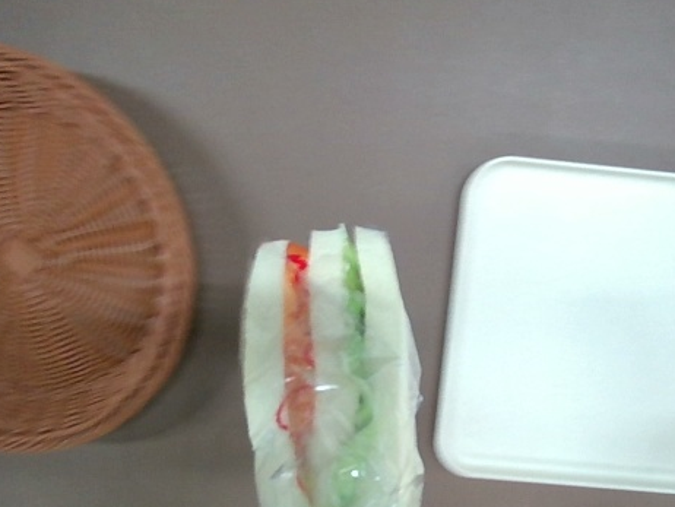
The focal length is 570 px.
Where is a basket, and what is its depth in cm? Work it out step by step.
Pixel: (38, 241)
Endpoints: (65, 70), (65, 446)
Size in the image = 446 - 70 = 376 px
True size ≈ 27.1 cm
Distance = focal length × true size / size in the image = 570 × 27.1 / 376 = 41.1 cm
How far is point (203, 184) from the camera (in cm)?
44.1
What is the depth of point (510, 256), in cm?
45.0
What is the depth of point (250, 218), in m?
0.447
